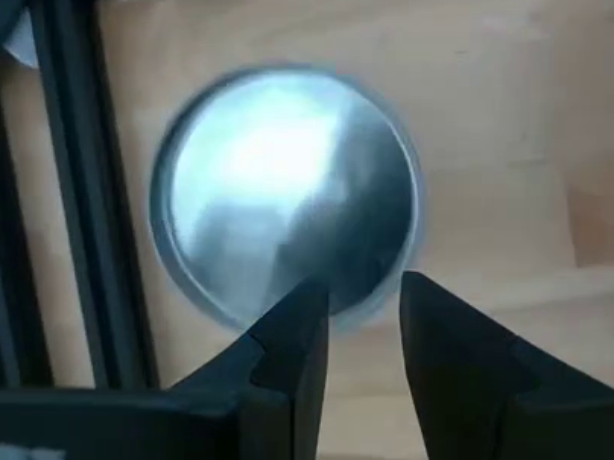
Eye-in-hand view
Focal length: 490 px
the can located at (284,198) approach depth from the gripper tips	9.2cm
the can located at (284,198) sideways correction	left: 2.3cm
